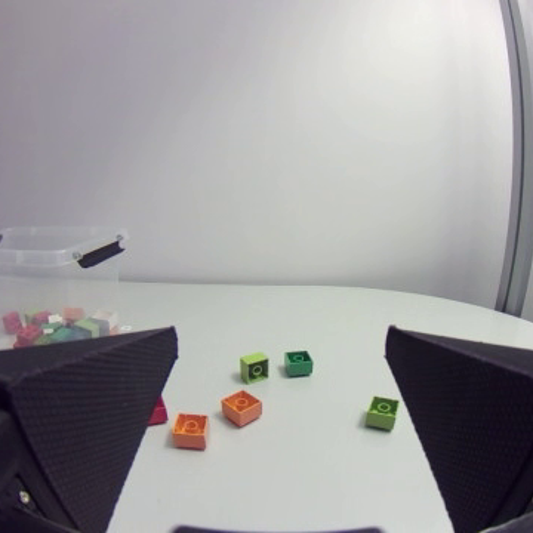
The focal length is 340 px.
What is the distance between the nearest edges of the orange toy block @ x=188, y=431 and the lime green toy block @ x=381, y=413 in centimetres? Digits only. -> 16
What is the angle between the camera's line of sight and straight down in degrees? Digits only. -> 75
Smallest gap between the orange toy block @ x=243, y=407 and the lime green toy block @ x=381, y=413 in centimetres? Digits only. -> 11
